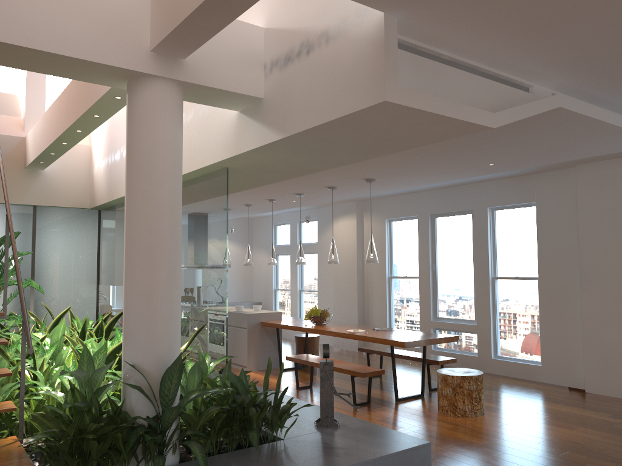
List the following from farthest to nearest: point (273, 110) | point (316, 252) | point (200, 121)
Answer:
point (316, 252)
point (200, 121)
point (273, 110)

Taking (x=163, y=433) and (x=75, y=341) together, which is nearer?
(x=163, y=433)

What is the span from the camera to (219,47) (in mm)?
3350

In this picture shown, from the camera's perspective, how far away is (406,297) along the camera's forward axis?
897 cm

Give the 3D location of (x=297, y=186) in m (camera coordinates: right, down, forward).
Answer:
(-0.17, -0.59, 6.88)

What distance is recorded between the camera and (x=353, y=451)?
320 cm

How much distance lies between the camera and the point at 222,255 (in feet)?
13.9

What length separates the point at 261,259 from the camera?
41.3ft

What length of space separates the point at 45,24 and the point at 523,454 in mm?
4373

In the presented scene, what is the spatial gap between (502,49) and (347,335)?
4070 mm

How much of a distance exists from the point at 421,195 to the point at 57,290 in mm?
5485

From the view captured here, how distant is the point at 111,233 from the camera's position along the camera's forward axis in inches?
261

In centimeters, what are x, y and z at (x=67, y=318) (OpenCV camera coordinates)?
(-307, 108, 679)

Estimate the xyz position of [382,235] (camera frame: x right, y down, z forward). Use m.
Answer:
(1.24, 0.04, 9.37)

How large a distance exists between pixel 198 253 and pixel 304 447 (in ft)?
6.39

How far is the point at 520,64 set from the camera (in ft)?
10.8

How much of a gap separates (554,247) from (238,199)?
4406mm

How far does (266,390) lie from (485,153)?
3021 mm

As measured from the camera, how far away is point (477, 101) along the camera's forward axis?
3261 millimetres

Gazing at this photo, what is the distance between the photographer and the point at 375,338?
5976 millimetres

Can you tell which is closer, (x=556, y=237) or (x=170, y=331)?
(x=170, y=331)

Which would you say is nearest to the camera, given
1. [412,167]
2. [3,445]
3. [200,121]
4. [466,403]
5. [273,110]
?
[3,445]

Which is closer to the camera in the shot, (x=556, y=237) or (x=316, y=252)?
(x=556, y=237)
